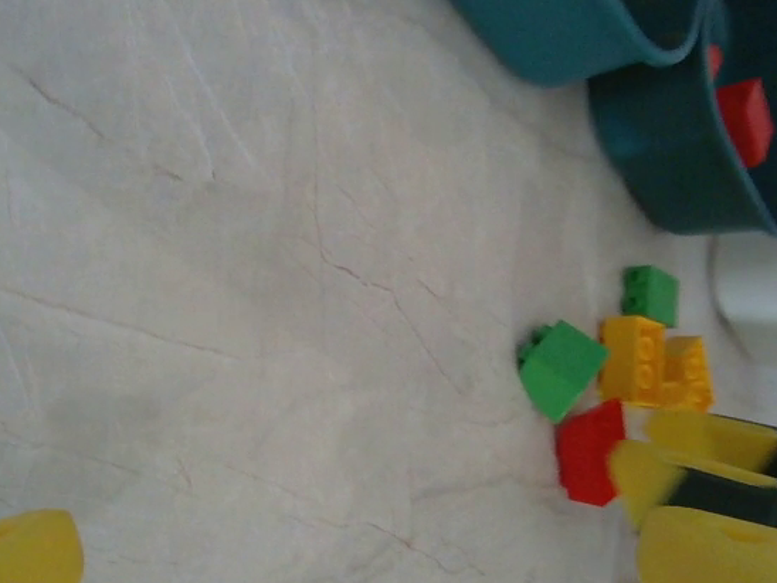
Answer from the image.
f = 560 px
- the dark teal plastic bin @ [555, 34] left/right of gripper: Right.
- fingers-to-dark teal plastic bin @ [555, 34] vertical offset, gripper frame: 8.2 cm up.
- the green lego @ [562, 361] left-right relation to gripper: Right.
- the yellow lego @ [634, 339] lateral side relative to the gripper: Right.
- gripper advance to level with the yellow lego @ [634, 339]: 20.0 cm.
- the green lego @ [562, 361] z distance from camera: 26.2 cm.
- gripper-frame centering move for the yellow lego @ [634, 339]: 15.3 cm right / 6.6 cm down.
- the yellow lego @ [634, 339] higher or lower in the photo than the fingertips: Higher.
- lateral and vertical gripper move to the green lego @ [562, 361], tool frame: 9.8 cm right / 5.6 cm down.
